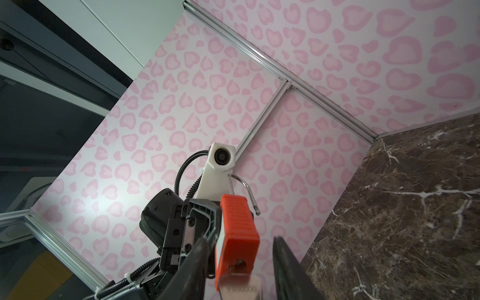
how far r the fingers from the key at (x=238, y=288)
Around 20 mm.
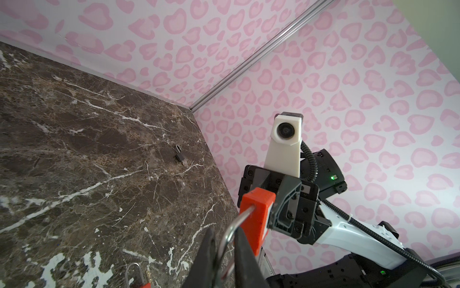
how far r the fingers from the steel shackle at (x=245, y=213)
Around 25 mm.
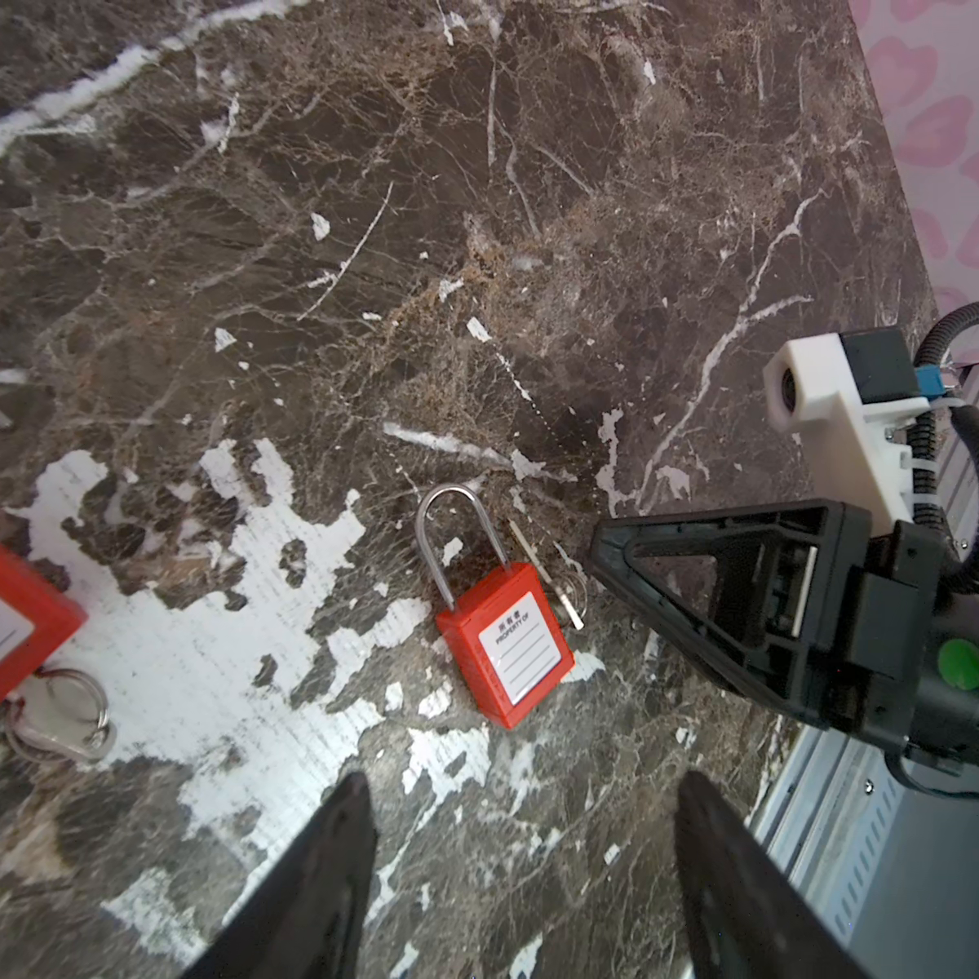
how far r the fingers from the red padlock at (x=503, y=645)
Around 109 mm.
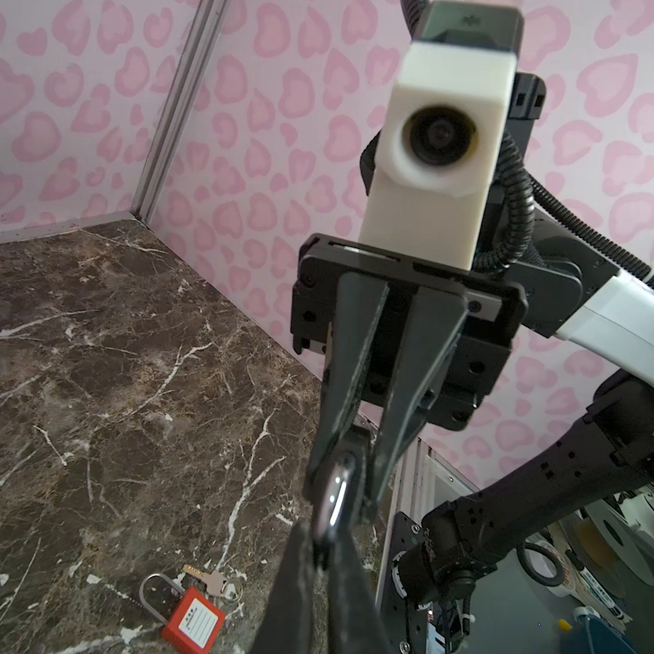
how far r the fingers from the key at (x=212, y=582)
Around 386 mm.
